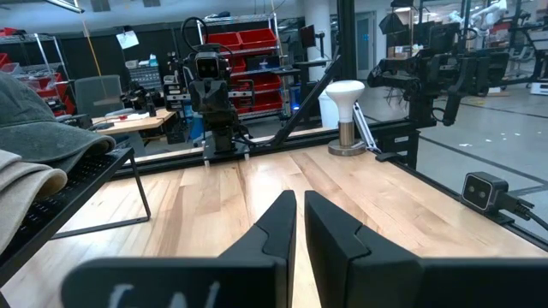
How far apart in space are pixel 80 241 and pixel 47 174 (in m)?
0.309

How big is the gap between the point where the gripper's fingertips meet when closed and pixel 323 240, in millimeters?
31

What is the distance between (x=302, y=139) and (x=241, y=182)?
0.278 metres

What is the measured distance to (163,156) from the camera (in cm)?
80.9

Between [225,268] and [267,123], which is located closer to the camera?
[225,268]

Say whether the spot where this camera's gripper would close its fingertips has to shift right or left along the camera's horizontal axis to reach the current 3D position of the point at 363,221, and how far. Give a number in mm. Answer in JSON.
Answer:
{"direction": "right", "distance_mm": 123}

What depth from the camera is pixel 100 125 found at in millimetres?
2171

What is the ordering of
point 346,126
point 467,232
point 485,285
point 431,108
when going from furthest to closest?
point 431,108 → point 346,126 → point 467,232 → point 485,285

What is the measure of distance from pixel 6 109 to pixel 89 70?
13.492 feet

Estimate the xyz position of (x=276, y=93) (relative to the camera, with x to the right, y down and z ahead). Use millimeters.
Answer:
(8, -949, 4161)

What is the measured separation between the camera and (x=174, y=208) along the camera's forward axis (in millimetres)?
537

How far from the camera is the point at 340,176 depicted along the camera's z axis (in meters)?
0.587

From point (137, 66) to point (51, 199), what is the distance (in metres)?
3.491

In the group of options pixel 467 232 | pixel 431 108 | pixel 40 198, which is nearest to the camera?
pixel 40 198

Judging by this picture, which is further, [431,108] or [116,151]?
[431,108]

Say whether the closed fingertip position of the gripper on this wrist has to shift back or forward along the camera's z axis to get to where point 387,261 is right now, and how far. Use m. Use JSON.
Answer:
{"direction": "back", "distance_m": 0.053}

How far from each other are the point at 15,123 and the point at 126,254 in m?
0.223

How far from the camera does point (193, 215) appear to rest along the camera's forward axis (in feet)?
1.650

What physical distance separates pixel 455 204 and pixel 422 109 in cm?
50.6

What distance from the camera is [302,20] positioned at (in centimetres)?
402.5

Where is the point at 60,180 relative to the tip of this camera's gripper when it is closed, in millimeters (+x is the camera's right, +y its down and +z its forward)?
(-221, 4, 159)

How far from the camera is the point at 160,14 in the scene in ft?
12.010

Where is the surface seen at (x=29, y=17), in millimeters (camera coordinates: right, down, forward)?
(-3026, -1710, 3371)

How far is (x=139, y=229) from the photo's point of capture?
0.476m

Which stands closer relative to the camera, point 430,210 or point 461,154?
point 430,210

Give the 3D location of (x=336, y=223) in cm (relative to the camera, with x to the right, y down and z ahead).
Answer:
(1.6, 1.8, 7.6)

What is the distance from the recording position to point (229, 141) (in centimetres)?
75.5
